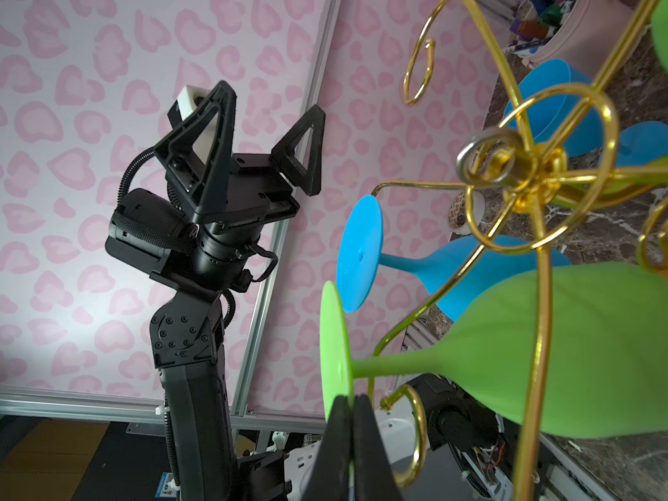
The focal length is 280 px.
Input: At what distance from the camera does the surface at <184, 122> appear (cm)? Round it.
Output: about 21 cm
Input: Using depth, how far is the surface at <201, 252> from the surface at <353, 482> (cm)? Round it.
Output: about 27 cm
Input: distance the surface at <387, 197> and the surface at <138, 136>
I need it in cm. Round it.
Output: about 53 cm
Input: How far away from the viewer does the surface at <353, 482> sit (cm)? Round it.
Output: about 7 cm
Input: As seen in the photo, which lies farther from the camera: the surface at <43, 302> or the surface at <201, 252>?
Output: the surface at <43, 302>
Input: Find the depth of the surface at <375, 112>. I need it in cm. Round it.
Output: about 64 cm
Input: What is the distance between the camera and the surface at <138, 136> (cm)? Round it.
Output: about 57 cm
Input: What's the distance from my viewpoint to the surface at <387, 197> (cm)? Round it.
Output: about 68 cm
